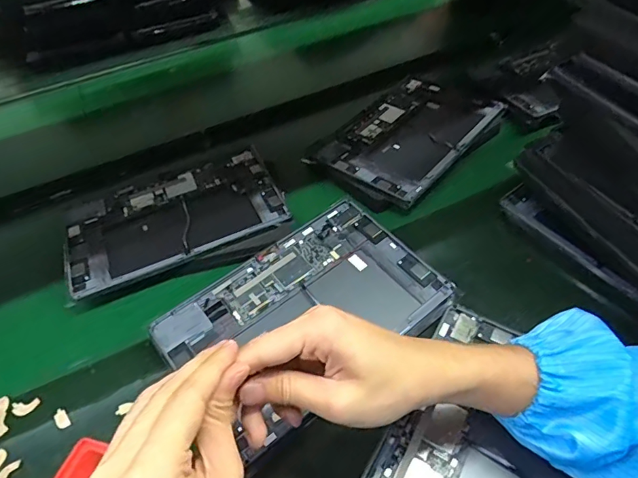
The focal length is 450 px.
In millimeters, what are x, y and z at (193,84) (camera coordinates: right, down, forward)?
(-298, -369, 1097)

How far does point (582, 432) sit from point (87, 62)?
40.66 inches

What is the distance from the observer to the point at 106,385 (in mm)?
445

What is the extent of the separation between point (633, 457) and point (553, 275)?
0.221 m

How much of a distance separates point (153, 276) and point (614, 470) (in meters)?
0.453

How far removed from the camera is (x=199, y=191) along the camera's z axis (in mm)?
599

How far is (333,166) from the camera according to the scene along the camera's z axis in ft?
1.966

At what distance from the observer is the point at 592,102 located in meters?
0.365

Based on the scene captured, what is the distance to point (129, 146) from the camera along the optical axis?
1104 mm

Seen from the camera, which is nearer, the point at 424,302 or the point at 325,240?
the point at 424,302

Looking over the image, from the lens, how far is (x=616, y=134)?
13.99 inches

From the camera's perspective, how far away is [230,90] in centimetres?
115.4

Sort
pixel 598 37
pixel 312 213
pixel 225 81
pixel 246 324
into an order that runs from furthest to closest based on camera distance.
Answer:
pixel 225 81, pixel 312 213, pixel 246 324, pixel 598 37

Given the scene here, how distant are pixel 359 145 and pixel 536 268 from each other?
0.282m

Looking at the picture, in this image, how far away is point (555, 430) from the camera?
0.974 ft

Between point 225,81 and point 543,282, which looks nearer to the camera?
point 543,282

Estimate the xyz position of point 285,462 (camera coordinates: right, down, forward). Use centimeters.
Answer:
(-2.9, 18.9, 38.6)

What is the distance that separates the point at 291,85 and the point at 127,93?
0.390 meters

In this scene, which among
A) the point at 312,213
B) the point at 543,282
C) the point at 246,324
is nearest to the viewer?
the point at 246,324

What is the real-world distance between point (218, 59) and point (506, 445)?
3.383ft

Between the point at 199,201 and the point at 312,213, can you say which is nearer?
the point at 199,201

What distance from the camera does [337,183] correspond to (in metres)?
0.606

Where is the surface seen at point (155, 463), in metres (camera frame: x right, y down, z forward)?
(-0.073, 0.101, 0.206)
